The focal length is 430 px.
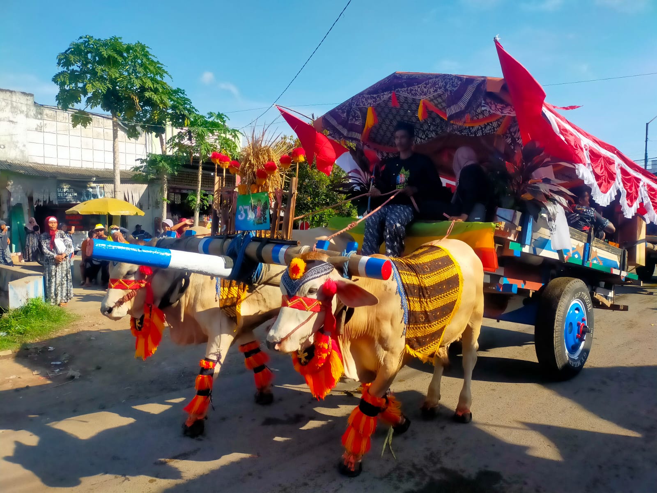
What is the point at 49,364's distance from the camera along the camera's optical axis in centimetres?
497

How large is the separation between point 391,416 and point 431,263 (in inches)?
47.2

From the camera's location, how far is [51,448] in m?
3.14

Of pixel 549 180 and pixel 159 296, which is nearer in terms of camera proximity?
pixel 159 296

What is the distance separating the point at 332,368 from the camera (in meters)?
2.70

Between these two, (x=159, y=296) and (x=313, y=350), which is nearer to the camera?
(x=313, y=350)

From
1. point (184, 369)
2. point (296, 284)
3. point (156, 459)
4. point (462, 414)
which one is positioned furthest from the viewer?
point (184, 369)

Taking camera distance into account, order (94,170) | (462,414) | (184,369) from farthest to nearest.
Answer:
1. (94,170)
2. (184,369)
3. (462,414)

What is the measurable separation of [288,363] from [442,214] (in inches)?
99.9

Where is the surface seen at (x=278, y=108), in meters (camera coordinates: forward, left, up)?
(4.18, 0.49, 1.35)

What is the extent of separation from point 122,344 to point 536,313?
5.12 metres

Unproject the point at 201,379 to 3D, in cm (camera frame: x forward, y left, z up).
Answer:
(336, 100, -104)

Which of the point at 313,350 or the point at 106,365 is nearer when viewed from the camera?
the point at 313,350

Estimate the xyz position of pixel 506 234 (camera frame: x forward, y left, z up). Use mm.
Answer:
(3828, -1590, 105)

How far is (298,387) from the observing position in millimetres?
4398

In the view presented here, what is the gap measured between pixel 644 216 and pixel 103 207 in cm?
1104

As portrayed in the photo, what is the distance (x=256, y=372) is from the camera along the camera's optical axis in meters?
3.96

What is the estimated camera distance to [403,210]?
4035 mm

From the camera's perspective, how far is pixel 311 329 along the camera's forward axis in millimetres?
2521

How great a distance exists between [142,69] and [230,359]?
9799 mm

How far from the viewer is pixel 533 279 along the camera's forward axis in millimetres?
4590

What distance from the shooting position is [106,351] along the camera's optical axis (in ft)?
17.7

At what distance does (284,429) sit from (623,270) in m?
4.81
